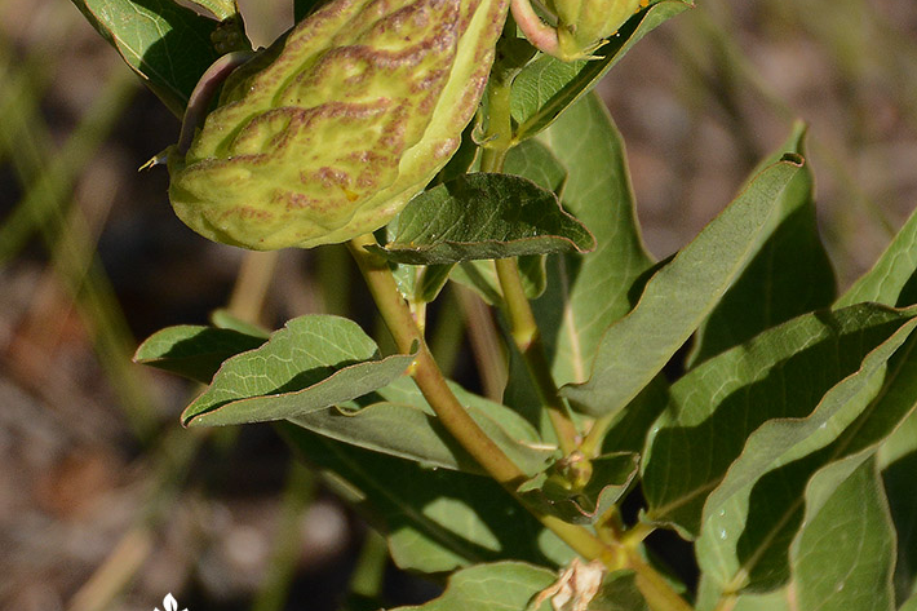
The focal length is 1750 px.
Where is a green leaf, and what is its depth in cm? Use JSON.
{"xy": [596, 270], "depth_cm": 37.7}
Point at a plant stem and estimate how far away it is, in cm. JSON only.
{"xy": [571, 534], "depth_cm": 32.7}
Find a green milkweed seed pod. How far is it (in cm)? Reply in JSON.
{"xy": [362, 87], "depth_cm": 26.3}
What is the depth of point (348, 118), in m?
0.26
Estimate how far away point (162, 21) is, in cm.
30.5
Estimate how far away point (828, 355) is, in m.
0.32
